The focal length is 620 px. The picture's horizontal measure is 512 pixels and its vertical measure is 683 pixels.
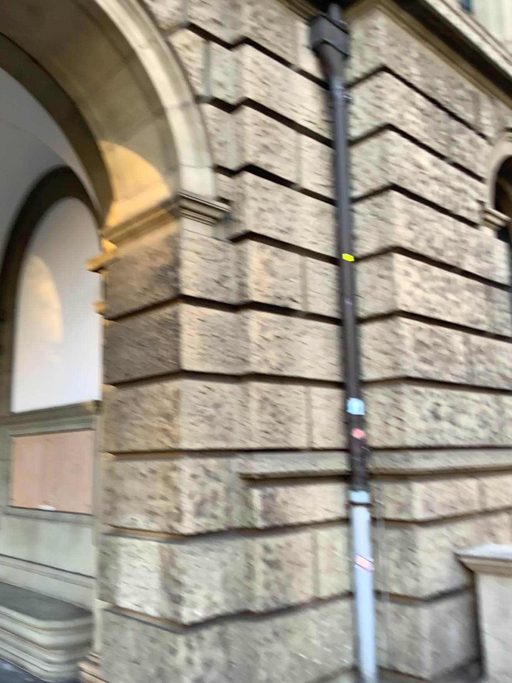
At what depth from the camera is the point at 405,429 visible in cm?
454

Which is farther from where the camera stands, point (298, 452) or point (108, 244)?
point (108, 244)

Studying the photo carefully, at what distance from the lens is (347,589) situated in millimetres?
4499

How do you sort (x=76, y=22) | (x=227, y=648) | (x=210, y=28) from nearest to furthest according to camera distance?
(x=227, y=648), (x=76, y=22), (x=210, y=28)

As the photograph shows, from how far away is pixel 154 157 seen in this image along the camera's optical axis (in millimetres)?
4443

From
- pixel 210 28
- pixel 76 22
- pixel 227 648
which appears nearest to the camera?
pixel 227 648

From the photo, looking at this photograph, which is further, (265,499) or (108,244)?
(108,244)

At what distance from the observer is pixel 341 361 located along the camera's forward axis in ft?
15.7

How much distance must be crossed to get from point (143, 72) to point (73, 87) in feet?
2.61

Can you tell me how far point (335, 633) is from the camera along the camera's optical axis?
14.3ft

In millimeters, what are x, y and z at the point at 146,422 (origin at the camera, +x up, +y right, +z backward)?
(-545, -735, -4120)

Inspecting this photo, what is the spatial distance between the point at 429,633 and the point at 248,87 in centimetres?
416

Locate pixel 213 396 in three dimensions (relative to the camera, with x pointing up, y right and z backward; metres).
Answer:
(-0.37, -0.28, -4.10)

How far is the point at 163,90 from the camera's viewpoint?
14.2 ft

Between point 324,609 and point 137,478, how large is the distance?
1.60 metres

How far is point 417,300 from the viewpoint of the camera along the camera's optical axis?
4.78m

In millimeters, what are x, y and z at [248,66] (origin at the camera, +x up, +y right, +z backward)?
(2116, -60, -4739)

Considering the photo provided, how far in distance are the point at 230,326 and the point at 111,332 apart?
938 millimetres

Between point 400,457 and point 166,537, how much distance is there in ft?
5.78

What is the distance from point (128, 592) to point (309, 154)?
11.5ft

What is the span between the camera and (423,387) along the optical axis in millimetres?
4670

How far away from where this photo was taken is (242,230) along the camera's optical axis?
4.43 m
